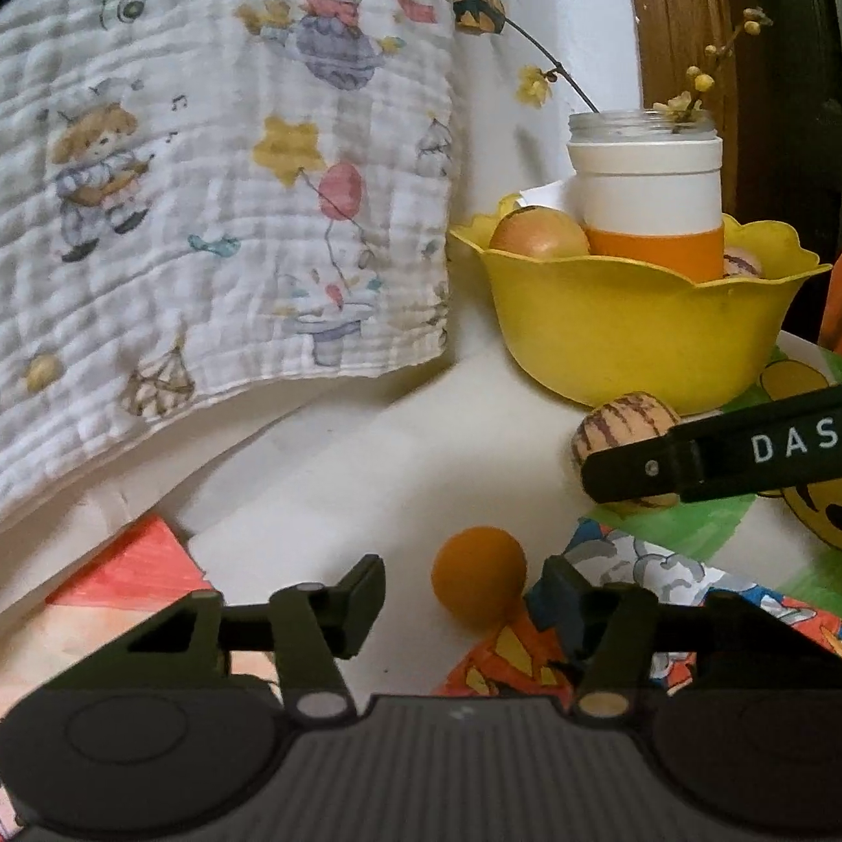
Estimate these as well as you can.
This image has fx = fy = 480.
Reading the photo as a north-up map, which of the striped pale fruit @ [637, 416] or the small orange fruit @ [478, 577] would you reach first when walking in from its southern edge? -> The small orange fruit
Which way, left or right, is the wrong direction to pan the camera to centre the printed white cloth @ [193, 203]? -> Right
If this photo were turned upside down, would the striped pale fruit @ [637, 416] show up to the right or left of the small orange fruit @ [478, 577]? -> Left
